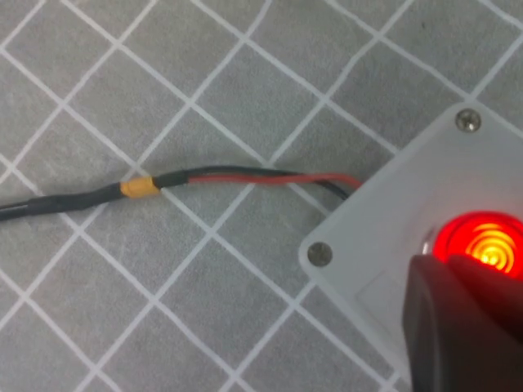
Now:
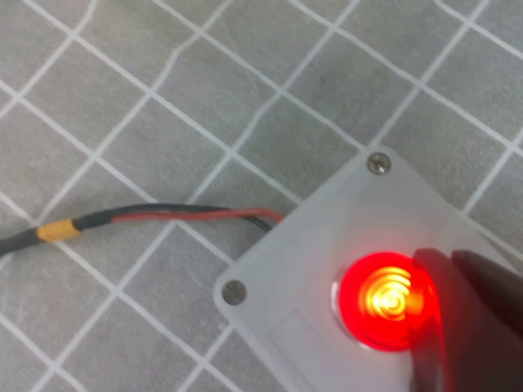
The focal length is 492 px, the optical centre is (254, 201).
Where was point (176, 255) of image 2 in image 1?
[269, 200]
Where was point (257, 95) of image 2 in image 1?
[353, 40]
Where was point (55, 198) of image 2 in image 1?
[154, 143]
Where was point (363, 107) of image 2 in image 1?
[466, 52]
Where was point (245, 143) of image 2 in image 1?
[339, 89]
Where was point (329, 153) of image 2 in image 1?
[428, 100]
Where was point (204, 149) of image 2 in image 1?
[298, 96]
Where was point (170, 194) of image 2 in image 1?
[263, 141]
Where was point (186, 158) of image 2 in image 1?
[279, 105]
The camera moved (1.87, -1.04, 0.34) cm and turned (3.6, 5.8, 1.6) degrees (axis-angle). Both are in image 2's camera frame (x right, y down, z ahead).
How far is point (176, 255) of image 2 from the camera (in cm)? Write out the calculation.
Same point in image 1: (269, 200)
Lens distortion: small
Without the rotation = (269, 200) rotated by (-3.6, -5.8, -1.6) degrees = (220, 231)
Parallax in x = 220 − 176 = 44 px
Pixels from centre = 220 − 254 = -34 px
Depth = (focal length × move right − pixels from centre × move ahead) / parallax = (492 × 1.87 − (-34) × 0.34) / 44 = (920.04 − (-11.56)) / 44 = 931.6 / 44 = 21.2 cm
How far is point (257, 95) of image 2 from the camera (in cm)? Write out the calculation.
Same point in image 1: (353, 40)
Lens distortion: small
Without the rotation = (353, 40) rotated by (-3.6, -5.8, -1.6) degrees = (297, 74)
Parallax in x = 297 − 257 = 40 px
Pixels from centre = 297 − 254 = 43 px
Depth = (focal length × move right − pixels from centre × move ahead) / parallax = (492 × 1.87 − 43 × 0.34) / 40 = (920.04 − 14.62) / 40 = 905.42 / 40 = 22.6 cm
